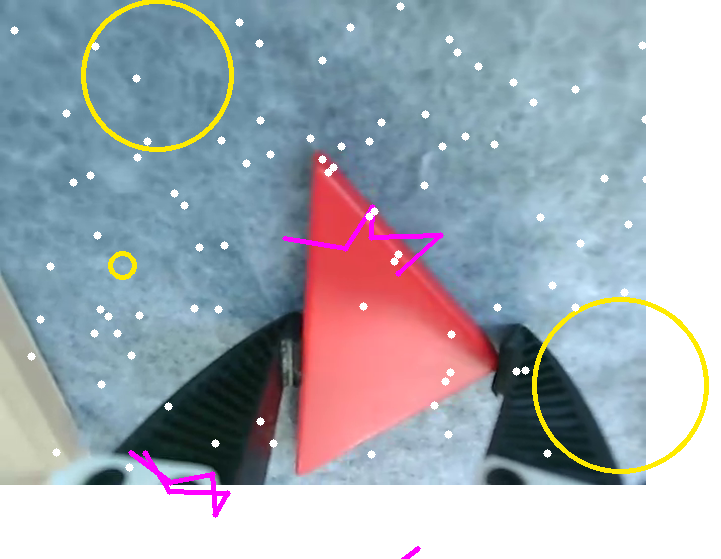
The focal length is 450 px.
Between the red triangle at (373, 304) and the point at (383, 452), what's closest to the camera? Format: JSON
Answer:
{"answer": "red triangle at (373, 304)"}
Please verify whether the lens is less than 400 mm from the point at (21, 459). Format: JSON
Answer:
{"answer": true}
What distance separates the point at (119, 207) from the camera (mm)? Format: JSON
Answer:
{"answer_mm": 104}
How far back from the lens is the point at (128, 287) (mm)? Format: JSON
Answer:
{"answer_mm": 115}
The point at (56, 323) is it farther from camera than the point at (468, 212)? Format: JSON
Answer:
{"answer": true}
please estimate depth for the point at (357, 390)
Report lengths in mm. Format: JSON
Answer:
{"answer_mm": 114}
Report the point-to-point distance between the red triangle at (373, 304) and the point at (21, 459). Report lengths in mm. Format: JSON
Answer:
{"answer_mm": 134}
